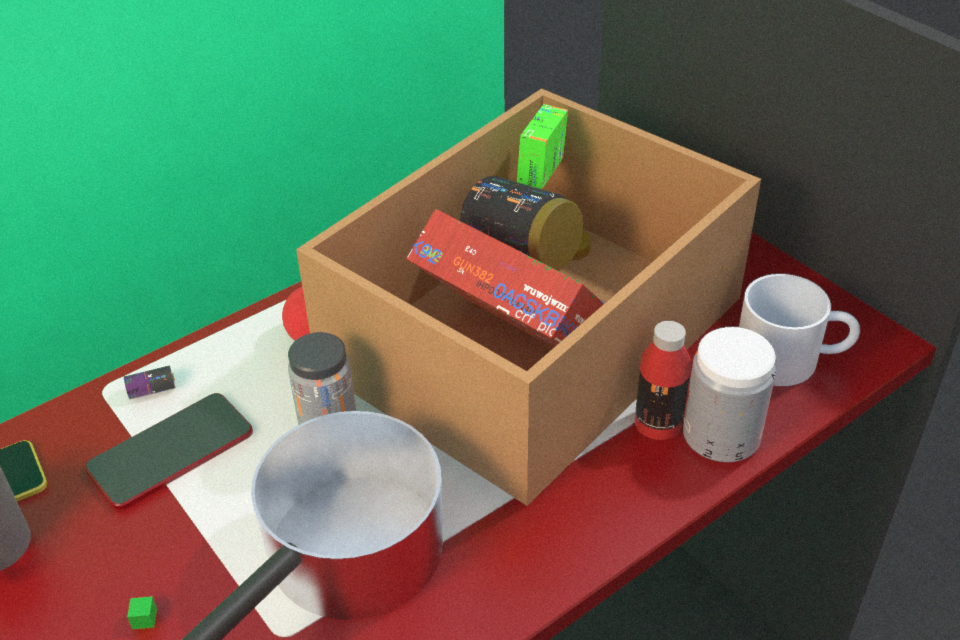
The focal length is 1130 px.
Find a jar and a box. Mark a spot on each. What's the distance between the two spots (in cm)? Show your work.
Jar: at (525, 219), depth ≈ 121.4 cm
Box: at (503, 279), depth ≈ 114.1 cm
Gap across the image ≈ 7.2 cm
Depth gap = 121.4 − 114.1 = 7.3 cm
Total distance = √(gap across the image² + depth gap²) = √(7.2² + 7.3²) = 10.3 cm
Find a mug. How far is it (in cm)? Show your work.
Location: (793, 310)
Edge pixels: (760, 278), (818, 356)
Span in pixels = √((818 − 760)² + (356 − 278)²) = 97 px
Real span ≈ 10.5 cm
Depth = focal length × real span / span in pixels = 1130 × 10.5 / 97 = 122.3 cm
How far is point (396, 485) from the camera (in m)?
1.125
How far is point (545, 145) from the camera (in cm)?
125.3
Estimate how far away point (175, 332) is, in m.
1.616
